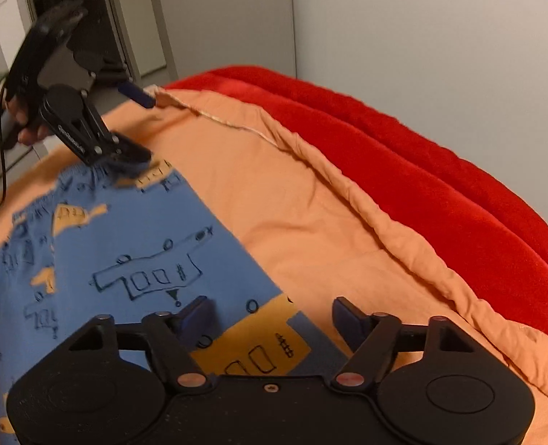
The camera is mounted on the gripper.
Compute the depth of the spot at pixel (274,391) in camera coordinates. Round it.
~2 inches
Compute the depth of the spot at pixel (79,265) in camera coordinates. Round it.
~6 inches
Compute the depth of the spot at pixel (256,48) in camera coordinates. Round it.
~49 inches
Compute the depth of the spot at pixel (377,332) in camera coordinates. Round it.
~3 inches
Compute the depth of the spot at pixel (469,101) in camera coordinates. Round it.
~29 inches
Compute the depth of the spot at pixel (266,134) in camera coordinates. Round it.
~9 inches
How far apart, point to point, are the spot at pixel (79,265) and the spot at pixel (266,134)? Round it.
~8 inches
